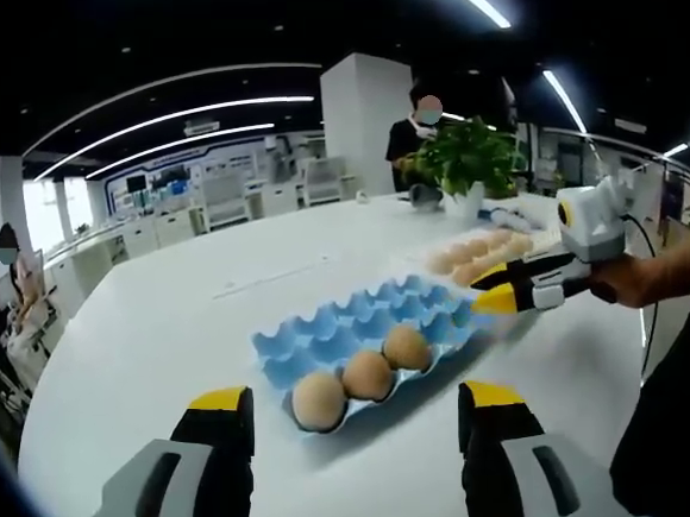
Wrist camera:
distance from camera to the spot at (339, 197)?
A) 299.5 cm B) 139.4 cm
A) 299.5 cm
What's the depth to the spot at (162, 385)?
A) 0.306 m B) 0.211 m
B) 0.211 m
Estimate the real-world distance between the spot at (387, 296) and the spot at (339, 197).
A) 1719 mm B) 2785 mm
B) 2785 mm
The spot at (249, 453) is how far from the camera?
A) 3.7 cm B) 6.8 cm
B) 6.8 cm
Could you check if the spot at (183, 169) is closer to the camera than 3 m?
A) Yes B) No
B) No
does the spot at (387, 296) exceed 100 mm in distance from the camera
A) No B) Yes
B) Yes
